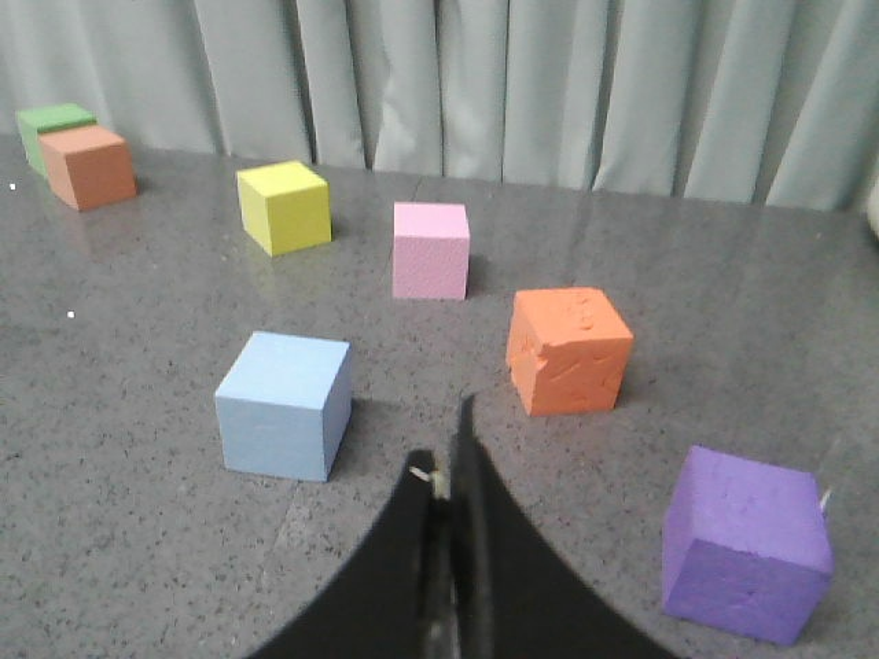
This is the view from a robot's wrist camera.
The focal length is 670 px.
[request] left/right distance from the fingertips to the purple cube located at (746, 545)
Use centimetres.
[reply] right 13.1
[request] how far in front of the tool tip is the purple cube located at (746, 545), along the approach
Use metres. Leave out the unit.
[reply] 0.145
